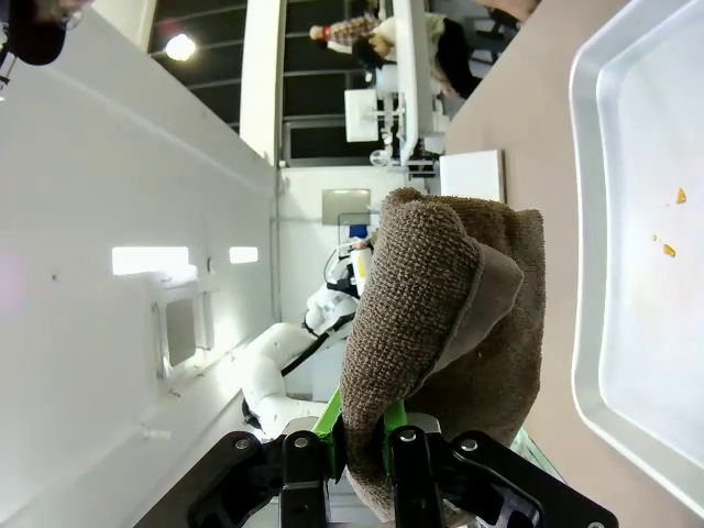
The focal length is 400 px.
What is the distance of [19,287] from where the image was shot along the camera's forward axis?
1.438 metres

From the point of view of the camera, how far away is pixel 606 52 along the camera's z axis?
10.78 inches

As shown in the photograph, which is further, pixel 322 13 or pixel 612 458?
pixel 322 13

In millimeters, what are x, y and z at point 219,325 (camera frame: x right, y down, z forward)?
(-1344, 531, 3896)

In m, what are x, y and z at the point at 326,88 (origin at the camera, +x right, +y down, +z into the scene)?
(-0.392, -2.742, 5.568)

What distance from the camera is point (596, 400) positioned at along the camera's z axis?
1.071 feet

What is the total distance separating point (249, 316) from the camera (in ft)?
15.800

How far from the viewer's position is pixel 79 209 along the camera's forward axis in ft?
6.314

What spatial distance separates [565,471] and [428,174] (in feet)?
17.159

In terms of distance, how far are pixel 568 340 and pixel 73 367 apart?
2.288 m

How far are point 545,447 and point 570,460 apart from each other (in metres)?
0.075

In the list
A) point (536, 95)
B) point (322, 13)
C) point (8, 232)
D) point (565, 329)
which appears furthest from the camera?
point (322, 13)

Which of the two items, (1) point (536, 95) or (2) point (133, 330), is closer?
(1) point (536, 95)

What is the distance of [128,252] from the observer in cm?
243.2

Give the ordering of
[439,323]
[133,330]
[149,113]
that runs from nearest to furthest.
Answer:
[439,323], [133,330], [149,113]

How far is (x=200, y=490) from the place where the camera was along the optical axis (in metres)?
0.089

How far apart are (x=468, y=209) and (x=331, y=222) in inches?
223.43

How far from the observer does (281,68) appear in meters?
5.223

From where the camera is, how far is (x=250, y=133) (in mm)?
5291

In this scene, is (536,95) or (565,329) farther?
(536,95)

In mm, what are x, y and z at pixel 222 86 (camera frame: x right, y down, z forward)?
(-1829, -2626, 5059)

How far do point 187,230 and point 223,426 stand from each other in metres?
1.981

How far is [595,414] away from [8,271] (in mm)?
2111
